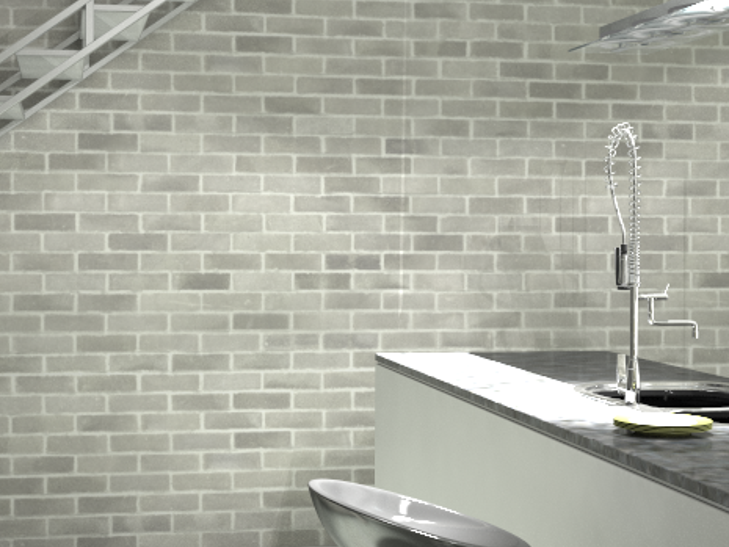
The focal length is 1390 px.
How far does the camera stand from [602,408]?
3.59 metres

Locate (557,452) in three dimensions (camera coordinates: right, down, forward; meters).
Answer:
(0.45, 0.41, 3.26)

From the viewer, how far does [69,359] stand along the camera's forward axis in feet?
19.6

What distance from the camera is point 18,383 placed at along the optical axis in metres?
5.93

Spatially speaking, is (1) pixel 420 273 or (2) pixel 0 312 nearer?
(2) pixel 0 312

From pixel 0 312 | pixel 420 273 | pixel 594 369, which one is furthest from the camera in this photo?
pixel 420 273

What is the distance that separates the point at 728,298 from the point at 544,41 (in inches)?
58.8

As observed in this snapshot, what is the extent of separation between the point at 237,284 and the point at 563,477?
3.10 meters

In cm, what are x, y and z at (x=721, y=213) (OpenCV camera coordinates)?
(168, -28, 660)

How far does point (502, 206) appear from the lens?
6368mm

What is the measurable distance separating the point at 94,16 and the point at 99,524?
87.2 inches

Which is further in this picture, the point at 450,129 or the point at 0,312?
the point at 450,129

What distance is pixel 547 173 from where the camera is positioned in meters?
6.41

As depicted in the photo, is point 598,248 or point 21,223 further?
point 598,248

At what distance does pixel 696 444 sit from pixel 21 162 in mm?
3728

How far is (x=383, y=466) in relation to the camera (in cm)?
500

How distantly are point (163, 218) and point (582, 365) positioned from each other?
7.08 ft

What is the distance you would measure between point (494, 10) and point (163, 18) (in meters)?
1.51

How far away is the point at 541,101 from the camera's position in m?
6.39

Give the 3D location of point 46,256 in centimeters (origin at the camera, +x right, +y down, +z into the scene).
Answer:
(-137, -7, 594)

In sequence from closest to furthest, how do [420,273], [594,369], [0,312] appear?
[594,369], [0,312], [420,273]

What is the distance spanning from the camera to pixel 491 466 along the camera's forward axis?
148 inches

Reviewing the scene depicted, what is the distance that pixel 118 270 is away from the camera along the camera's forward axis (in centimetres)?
600
